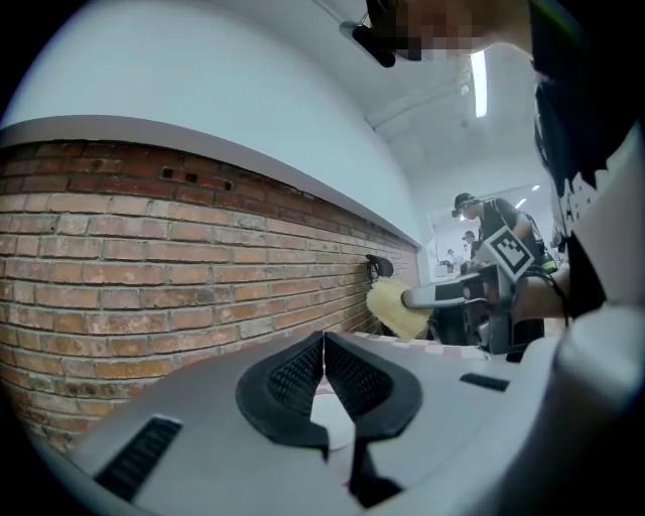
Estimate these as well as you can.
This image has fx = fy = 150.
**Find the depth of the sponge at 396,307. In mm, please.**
192

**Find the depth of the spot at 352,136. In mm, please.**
962

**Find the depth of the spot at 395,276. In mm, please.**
1469

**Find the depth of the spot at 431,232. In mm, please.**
2564

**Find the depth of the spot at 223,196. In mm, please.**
428

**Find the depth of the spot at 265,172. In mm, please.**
488

